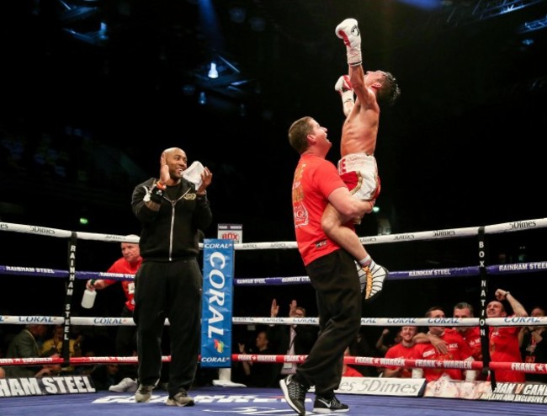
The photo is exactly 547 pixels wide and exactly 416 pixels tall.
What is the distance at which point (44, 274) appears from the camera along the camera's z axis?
3.78 meters

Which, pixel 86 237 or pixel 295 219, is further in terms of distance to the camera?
pixel 86 237

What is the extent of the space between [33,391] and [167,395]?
76 centimetres

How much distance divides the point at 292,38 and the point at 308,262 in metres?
9.38

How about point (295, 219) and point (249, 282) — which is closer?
point (295, 219)

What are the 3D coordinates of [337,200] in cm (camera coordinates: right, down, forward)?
(26, -3, 265)

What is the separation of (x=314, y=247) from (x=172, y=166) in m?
1.02

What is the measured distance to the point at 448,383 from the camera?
12.0ft

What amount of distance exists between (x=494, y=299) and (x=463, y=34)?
444cm

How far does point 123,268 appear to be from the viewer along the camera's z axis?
4867mm

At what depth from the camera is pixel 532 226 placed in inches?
132

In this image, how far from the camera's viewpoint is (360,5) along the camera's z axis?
1009 centimetres

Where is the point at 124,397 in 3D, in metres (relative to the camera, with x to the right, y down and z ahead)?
(-0.84, 1.06, 3.65)

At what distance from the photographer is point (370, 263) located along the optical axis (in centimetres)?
277

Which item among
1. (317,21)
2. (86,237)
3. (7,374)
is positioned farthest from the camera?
(317,21)

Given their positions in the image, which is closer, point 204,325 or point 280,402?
point 280,402

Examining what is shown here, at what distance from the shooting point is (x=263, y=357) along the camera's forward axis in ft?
13.5

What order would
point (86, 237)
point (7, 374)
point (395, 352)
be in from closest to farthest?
point (86, 237) → point (395, 352) → point (7, 374)

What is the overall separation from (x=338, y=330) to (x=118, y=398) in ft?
4.99

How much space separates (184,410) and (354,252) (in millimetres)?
1041

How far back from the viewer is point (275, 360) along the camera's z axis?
4027mm

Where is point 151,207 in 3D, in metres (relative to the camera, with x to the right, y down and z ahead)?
(-0.61, 0.00, 3.22)

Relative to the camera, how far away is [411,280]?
12.6 m
